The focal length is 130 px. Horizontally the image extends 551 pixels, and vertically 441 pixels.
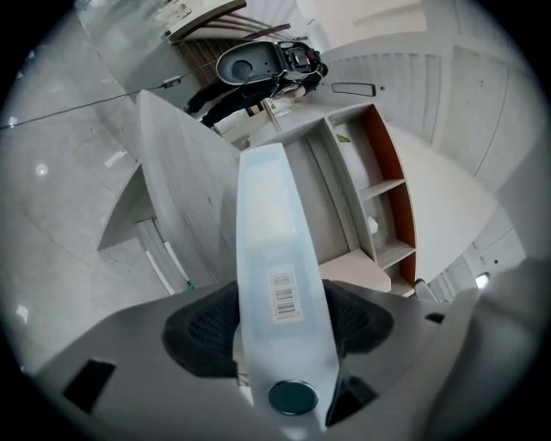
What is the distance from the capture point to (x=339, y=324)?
0.063m

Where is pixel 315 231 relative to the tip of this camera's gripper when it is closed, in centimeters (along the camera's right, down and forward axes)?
(15.8, 0.0, 45.0)

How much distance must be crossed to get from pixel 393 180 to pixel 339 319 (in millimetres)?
576

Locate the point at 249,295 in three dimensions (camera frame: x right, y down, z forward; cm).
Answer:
(-1.9, 5.1, 7.9)

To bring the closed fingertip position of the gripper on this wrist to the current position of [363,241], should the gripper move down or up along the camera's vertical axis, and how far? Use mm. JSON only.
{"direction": "down", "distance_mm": 39}

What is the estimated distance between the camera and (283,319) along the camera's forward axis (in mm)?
69

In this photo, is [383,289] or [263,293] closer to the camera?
[263,293]

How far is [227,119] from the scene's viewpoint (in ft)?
4.501

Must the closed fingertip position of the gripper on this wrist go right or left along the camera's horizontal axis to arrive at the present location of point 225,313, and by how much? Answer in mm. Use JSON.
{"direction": "left", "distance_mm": 41}

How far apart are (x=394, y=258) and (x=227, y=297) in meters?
0.643

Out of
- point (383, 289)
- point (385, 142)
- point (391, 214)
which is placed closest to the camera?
point (383, 289)

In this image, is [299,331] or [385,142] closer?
[299,331]

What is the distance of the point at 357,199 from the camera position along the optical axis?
0.398m

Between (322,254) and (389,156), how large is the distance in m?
0.504

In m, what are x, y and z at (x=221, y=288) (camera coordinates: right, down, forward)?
(-0.036, 0.044, 0.073)

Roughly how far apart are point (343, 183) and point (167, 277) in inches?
30.31

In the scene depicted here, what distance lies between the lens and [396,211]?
18.42 inches

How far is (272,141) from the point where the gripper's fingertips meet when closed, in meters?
0.435

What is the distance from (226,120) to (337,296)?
1.990 meters

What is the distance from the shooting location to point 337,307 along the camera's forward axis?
67mm

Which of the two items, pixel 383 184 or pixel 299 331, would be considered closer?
pixel 299 331

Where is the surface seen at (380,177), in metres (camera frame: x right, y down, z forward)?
(0.456, -0.189, 0.478)

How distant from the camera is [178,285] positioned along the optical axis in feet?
1.356

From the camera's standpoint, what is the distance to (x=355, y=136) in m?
0.454

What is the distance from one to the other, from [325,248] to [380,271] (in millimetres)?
256

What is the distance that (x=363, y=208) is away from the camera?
39.3 centimetres

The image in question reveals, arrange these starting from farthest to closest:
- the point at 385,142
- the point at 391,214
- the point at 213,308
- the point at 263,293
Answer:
the point at 391,214 > the point at 385,142 > the point at 263,293 > the point at 213,308
